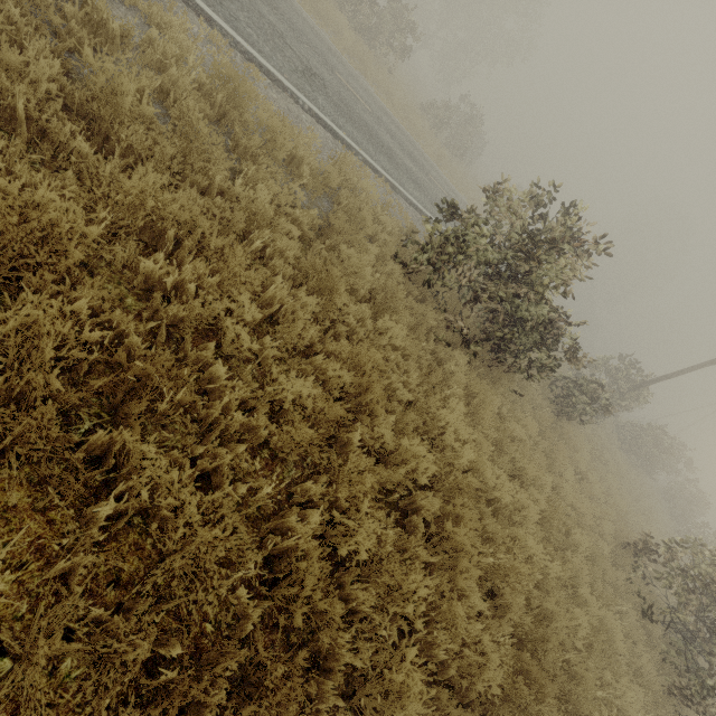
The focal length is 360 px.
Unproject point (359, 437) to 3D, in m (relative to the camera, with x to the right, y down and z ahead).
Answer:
(0.02, 0.91, 4.09)

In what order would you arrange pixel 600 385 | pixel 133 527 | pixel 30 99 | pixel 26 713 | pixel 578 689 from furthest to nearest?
pixel 600 385, pixel 578 689, pixel 30 99, pixel 133 527, pixel 26 713

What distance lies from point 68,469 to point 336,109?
1020 centimetres

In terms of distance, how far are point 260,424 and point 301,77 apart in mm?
8834

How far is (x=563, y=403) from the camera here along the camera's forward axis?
1286 centimetres

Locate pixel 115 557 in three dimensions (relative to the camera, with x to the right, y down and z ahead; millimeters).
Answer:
(-1542, 1271, 2279)

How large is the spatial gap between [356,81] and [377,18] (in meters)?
10.5

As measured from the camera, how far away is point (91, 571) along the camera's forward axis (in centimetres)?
217

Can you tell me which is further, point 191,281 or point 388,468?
point 388,468

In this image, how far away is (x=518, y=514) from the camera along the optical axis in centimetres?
641

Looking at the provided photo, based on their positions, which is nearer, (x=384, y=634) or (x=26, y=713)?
(x=26, y=713)

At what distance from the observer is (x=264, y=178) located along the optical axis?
494cm

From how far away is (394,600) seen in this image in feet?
10.7

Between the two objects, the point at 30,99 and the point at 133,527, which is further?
the point at 30,99

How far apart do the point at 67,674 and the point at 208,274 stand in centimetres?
312

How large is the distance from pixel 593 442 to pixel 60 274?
709 inches

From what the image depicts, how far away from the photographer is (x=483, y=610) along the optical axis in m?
4.38

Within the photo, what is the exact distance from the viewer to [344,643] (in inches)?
114

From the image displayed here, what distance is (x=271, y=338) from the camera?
3.98m

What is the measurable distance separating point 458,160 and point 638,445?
2481 centimetres

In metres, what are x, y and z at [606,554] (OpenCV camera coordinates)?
(6.16, 4.86, 8.86)

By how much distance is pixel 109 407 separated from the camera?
104 inches

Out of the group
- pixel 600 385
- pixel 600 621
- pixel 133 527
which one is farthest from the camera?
pixel 600 385
